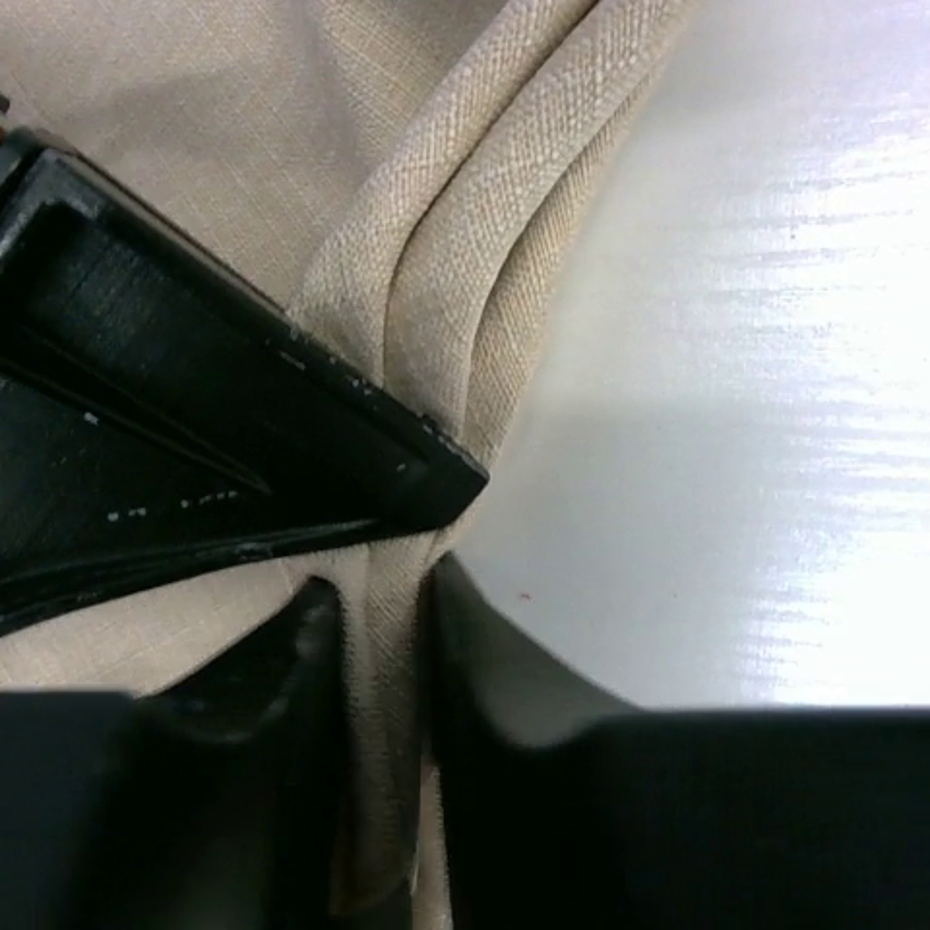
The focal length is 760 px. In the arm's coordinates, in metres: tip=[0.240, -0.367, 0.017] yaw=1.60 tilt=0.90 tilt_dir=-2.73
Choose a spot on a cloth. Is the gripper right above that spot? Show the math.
Cloth: at (392, 159)
Going straight down, the gripper lands at: (396, 559)
Error right in the picture ≈ 0.012 m
Error up in the picture ≈ 0.069 m
Picture right, in the arm's axes = (cos(yaw), sin(yaw)) = (cos(1.60), sin(1.60)) = (-0.029, 1.000)
Picture up, in the arm's axes = (-sin(yaw), cos(yaw)) = (-1.000, -0.029)
Move = error right × picture right + error up × picture up = 0.012 × (-0.029, 1.000) + 0.069 × (-1.000, -0.029) = (-0.069, 0.010) m
Target = tip + move = (0.240, -0.367) + (-0.069, 0.010) = (0.171, -0.357) m
Length of the move = √((-0.069)² + 0.010²) = 0.070 m
Lined up (within 0.02 m)? 0.070 ≥ 0.02, so no
